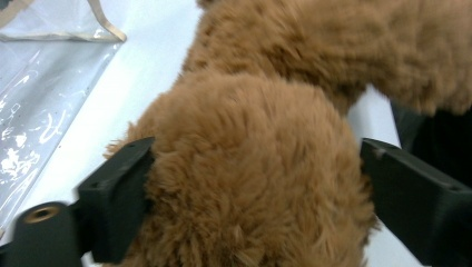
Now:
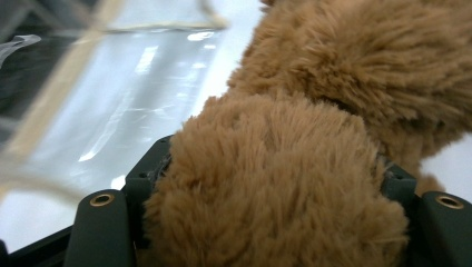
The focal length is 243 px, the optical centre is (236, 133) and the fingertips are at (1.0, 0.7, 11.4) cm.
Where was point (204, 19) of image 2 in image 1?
[101, 30]
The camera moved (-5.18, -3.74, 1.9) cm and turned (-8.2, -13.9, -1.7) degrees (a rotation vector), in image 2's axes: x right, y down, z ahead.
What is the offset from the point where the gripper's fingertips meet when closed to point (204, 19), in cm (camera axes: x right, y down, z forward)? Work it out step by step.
In image 1: (101, 30)
Lens distortion: small
With the camera's turn undone = (101, 30) rotated by (8.2, 13.9, 1.7) degrees = (167, -4)
Shift in x = 167 − 204 = -37 px
Pixels from centre = 167 − 236 = -69 px
Depth = (focal length × move right − pixels from centre × move ahead) / shift = (243 × (-5.18) − (-69) × 1.9) / (-37) = (-1258.74 − (-131.1)) / (-37) = -1127.64 / (-37) = 30.5 cm
Right of the camera ≈ -4.0 cm
Down from the camera ≈ -14.5 cm
From the fingertips = (right, down, depth) − fingertips = (-4.0, -14.5, 30.5) − (1.0, 0.7, 11.4) = (-5.0, -15.2, 19.1) cm
If I closed now, would that point be between the fingertips? no
